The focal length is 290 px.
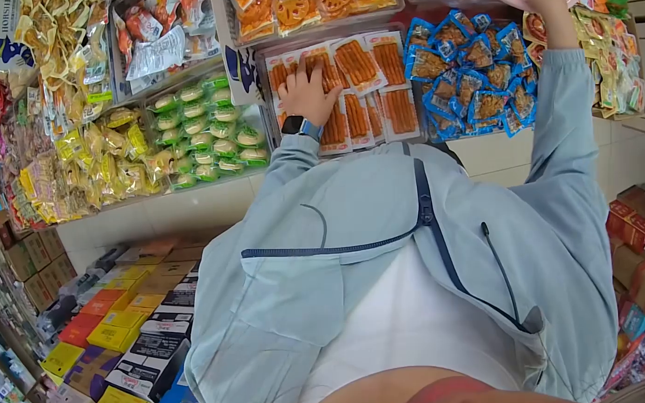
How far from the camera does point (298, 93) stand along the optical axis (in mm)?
493

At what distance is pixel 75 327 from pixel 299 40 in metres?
1.416

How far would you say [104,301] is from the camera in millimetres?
1038

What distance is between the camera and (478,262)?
7.72 inches

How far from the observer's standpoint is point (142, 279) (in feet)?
4.111

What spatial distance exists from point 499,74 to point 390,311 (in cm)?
52.3

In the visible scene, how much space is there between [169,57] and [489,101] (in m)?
0.634

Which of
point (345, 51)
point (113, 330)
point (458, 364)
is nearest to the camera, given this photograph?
point (458, 364)

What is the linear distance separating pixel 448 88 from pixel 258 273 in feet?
1.586

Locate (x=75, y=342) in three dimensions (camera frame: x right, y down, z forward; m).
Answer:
(-1.016, 0.609, 0.745)

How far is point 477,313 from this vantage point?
0.167 metres

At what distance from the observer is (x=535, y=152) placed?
30.9cm

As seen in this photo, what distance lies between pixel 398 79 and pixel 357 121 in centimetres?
12.0

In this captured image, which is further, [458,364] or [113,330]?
[113,330]

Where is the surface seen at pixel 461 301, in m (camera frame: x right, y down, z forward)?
(0.098, 0.071, 0.177)

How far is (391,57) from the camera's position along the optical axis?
19.76 inches

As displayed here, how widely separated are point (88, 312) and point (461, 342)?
4.894ft

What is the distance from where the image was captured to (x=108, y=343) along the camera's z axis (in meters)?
0.747

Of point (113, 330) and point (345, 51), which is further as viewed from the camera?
point (113, 330)

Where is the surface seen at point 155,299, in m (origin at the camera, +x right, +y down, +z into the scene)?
(-0.770, 0.463, 1.115)

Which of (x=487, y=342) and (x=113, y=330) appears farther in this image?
(x=113, y=330)

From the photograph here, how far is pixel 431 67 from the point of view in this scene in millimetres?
480

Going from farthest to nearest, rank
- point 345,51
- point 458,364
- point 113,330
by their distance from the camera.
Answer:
1. point 113,330
2. point 345,51
3. point 458,364
